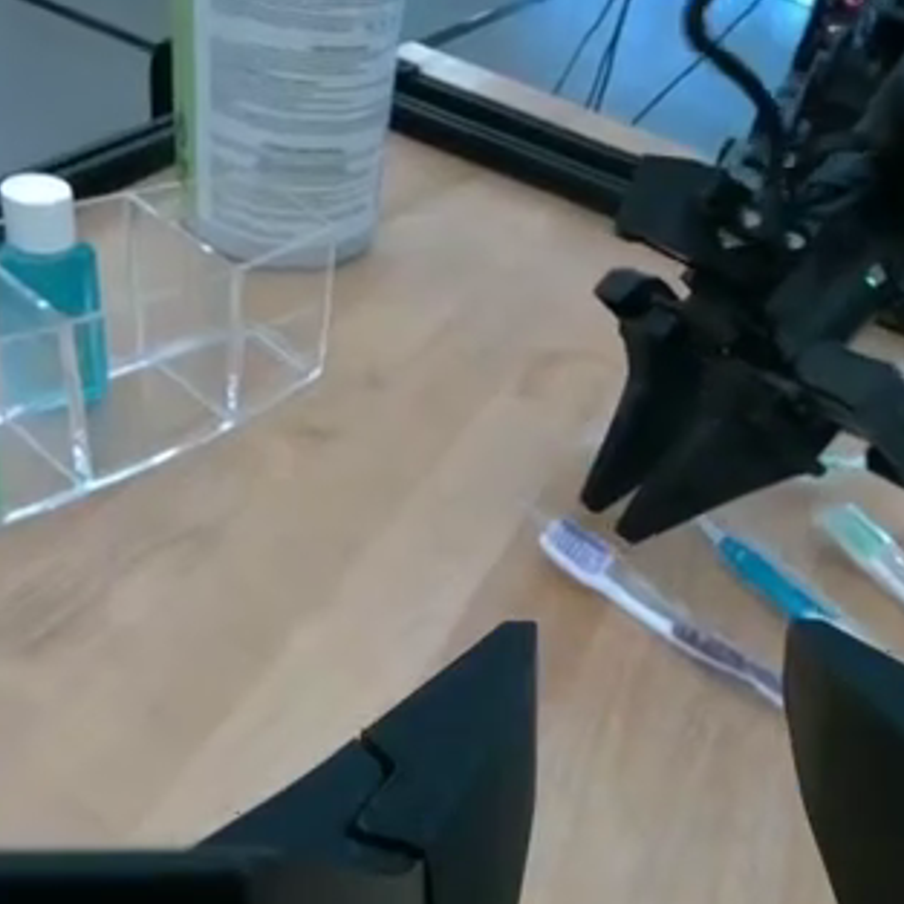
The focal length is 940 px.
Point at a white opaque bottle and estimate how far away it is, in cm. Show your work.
Position in the image: (290, 105)
Edges: (177, 114), (388, 114)
Size in pixels = 388 − 177 = 211 px
Physical size ≈ 10.1 cm
Depth = focal length × physical size ÷ size in pixels = 940 × 10.1 ÷ 211 = 45.0 cm
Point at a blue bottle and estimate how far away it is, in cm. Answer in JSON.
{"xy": [44, 278], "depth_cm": 31.7}
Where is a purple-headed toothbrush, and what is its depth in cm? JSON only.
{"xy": [648, 610], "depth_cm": 37.3}
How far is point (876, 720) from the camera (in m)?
0.079
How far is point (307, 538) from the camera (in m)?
0.362
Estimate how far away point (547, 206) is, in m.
0.628
